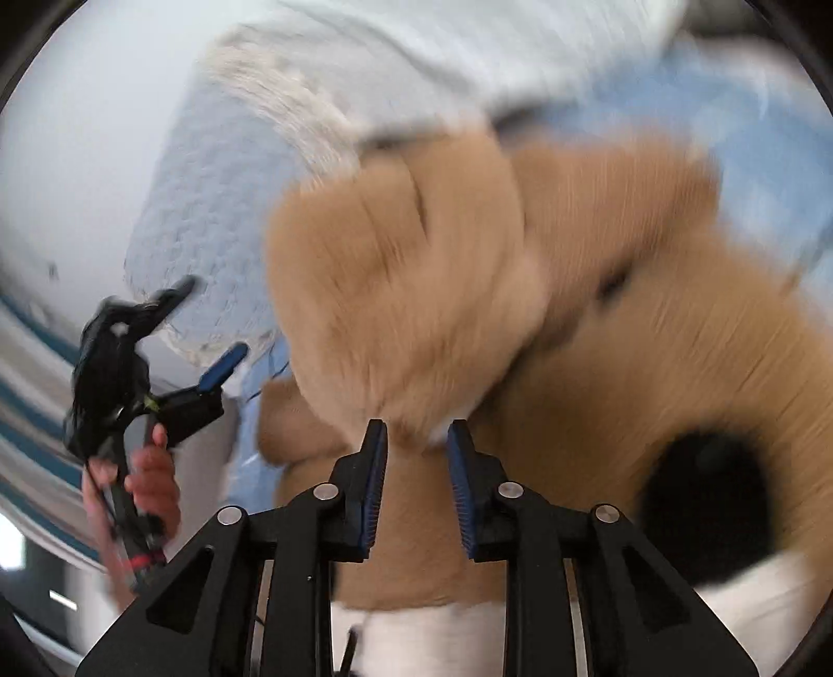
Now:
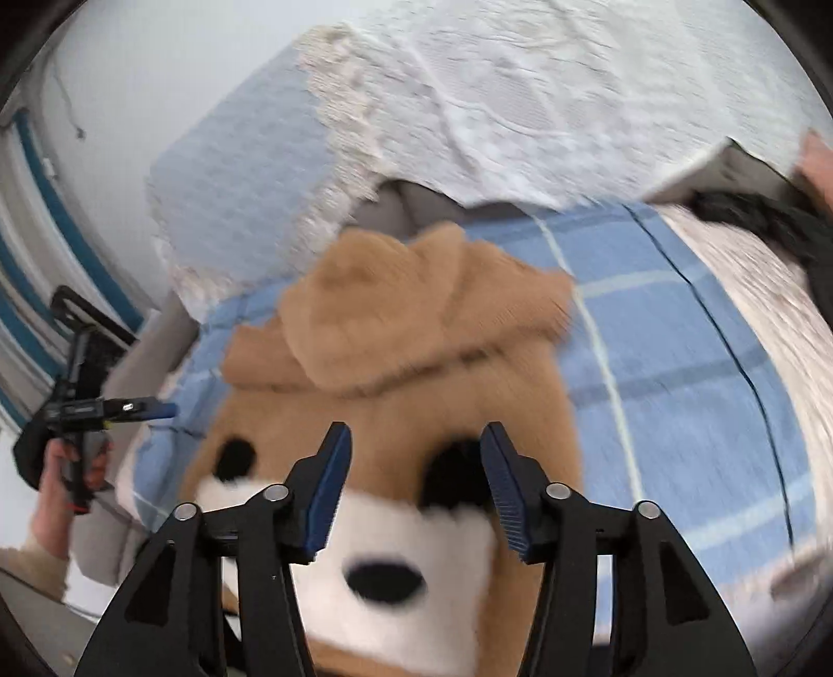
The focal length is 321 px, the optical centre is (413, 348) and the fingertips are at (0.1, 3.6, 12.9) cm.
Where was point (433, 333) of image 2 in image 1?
[528, 272]
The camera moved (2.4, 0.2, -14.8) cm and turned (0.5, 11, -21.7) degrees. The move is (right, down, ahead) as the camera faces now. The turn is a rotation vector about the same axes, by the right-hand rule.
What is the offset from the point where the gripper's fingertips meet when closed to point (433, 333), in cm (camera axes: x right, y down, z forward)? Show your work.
Same point in image 1: (528, 272)
Lens distortion: too large to triangulate
Estimated depth ≈ 32.1 cm
Right of the camera = (x - centre x) * depth / focal length = (433 - 413) * 32.1 / 321 = 2.0 cm
Down from the camera = (y - centre y) * depth / focal length = (333 - 348) * 32.1 / 321 = -1.5 cm
Offset = (right, down, depth) - fingertips = (2.0, -1.5, 32.1) - (0.1, 3.6, 12.9) = (1.9, -5.1, 19.2) cm
If I closed now, would that point be between the fingertips? no
